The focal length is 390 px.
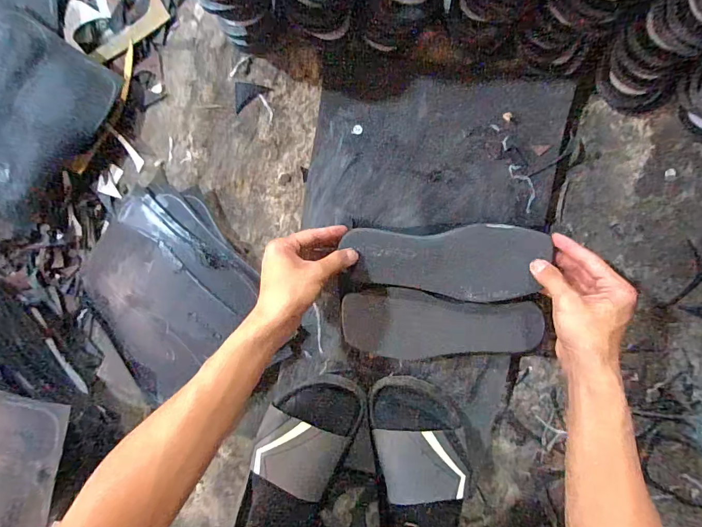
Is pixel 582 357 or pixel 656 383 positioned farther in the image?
pixel 656 383

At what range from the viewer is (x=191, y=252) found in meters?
0.48

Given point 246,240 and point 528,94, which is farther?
point 246,240

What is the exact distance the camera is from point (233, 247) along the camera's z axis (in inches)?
19.79

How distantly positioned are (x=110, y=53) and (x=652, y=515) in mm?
785

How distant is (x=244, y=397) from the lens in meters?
0.37

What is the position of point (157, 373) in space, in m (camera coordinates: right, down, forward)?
(-0.242, 0.138, 0.490)

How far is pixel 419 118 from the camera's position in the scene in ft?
1.54

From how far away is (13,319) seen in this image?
1.784 feet

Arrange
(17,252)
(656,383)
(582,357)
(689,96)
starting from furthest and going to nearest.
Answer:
(17,252) > (656,383) > (689,96) > (582,357)

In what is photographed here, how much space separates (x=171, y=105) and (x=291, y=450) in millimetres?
465

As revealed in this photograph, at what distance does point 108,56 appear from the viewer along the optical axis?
0.53 m

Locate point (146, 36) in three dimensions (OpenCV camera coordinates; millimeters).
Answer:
(-272, -303, 521)

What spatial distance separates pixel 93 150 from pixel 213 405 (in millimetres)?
419

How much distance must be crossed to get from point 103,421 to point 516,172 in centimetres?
64.0

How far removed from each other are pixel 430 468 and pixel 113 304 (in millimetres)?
443

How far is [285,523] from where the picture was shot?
0.45m

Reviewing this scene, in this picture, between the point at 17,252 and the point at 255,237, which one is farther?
the point at 17,252

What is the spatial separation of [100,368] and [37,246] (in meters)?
0.20

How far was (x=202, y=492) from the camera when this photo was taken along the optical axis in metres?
0.55

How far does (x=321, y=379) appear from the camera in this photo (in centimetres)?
50.1

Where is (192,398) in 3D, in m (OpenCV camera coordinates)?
(-0.139, 0.118, 0.343)

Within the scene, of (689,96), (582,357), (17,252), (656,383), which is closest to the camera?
(582,357)
